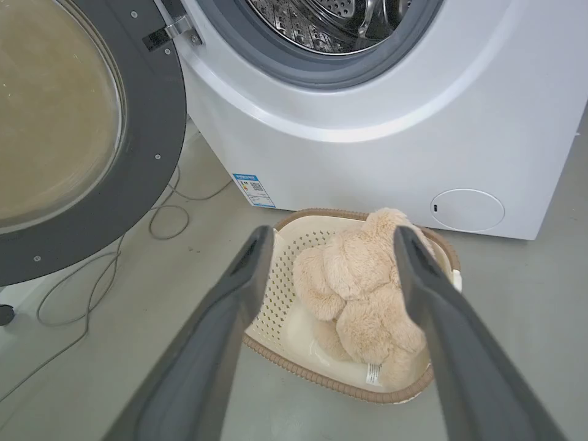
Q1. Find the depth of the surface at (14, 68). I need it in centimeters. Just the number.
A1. 34.7

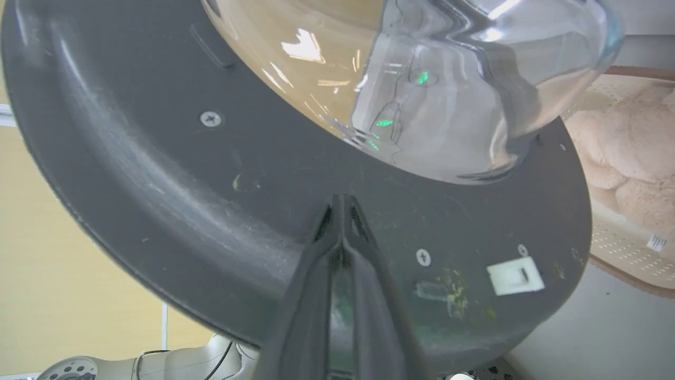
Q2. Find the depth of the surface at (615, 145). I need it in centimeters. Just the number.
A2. 31.1

